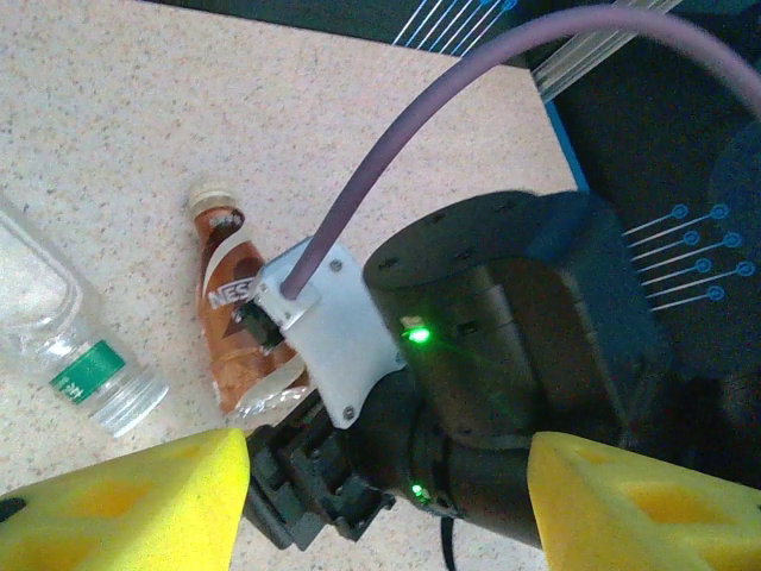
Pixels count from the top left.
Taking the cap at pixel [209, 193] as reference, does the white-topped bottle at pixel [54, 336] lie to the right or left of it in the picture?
Left
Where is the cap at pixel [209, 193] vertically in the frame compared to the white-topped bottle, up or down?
Up
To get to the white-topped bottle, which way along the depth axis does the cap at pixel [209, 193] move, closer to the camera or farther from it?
Closer
